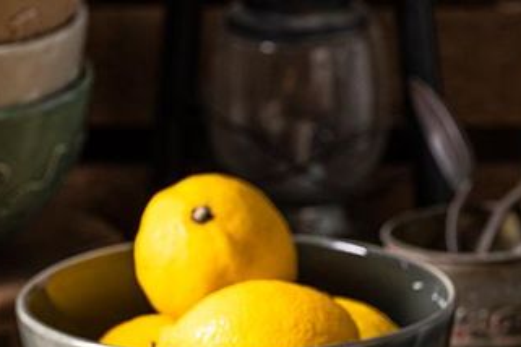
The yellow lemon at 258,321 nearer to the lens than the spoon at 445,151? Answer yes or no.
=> Yes
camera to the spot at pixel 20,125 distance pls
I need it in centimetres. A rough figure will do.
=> 126 cm.
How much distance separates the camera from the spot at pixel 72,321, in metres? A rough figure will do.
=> The spot at pixel 72,321 sits about 1.19 m away.
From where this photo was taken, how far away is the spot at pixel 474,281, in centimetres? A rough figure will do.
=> The spot at pixel 474,281 sits about 125 cm away.
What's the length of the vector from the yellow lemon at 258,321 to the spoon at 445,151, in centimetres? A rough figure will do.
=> About 29 cm, straight-line.
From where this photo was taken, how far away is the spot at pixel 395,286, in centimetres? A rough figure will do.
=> Looks like 121 cm.
